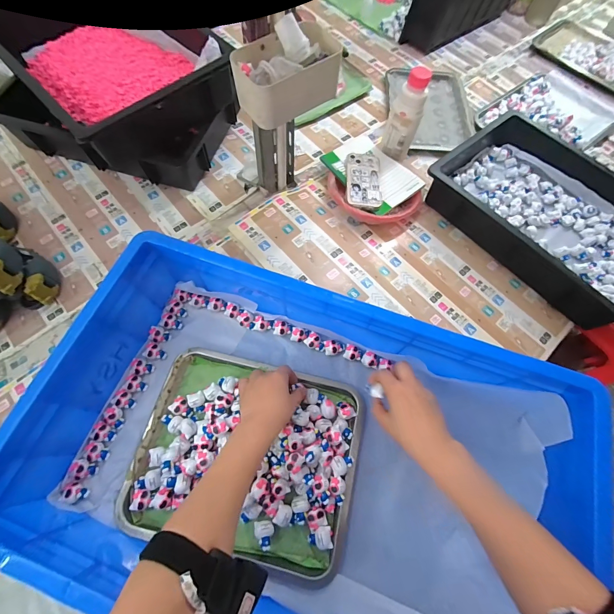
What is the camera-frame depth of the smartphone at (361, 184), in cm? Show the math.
Edges: (363, 153), (367, 210)
True span parallel to the image plane ≈ 12.3 cm
Apparent span = √((367 − 363)² + (210 − 153)²) = 57 px
Focal length ≈ 310 px
Distance = focal length × true span ÷ apparent span = 310 × 12.3 ÷ 57 = 66.9 cm
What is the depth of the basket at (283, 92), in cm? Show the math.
Edges: (236, 95), (342, 52)
True span parallel to the image plane ≈ 15.9 cm
Apparent span = √((342 − 236)² + (95 − 52)²) = 114 px
Distance = focal length × true span ÷ apparent span = 310 × 15.9 ÷ 114 = 43.2 cm
